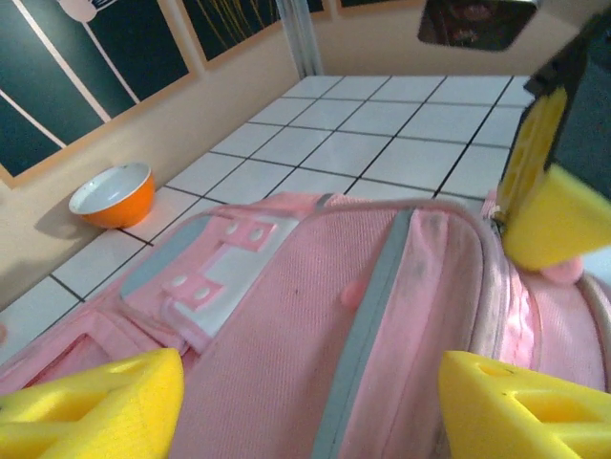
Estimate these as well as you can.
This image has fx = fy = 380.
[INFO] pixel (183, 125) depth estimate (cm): 64
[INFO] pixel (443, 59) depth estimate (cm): 65
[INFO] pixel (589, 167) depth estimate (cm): 12
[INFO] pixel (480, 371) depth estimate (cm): 8
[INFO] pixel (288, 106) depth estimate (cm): 70
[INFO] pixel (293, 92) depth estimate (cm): 75
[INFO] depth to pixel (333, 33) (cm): 76
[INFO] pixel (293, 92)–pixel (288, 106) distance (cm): 7
